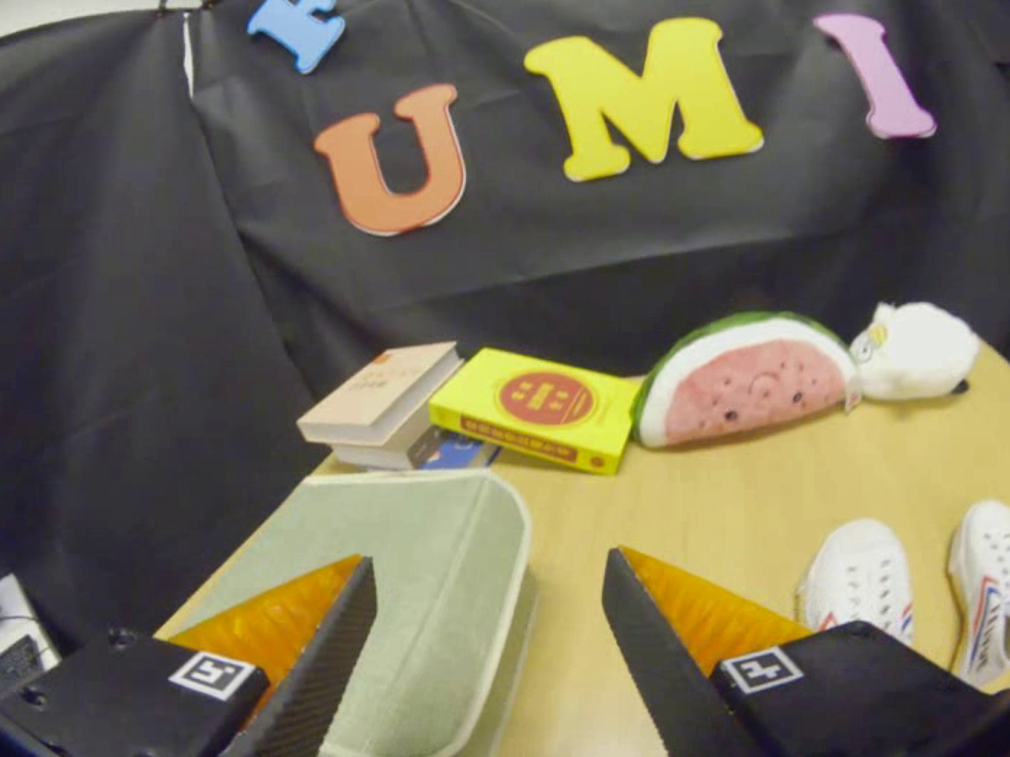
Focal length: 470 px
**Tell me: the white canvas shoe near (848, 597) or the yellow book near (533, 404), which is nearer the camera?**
white canvas shoe

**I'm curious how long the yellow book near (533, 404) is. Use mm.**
256

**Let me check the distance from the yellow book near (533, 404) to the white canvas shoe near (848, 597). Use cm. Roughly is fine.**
45

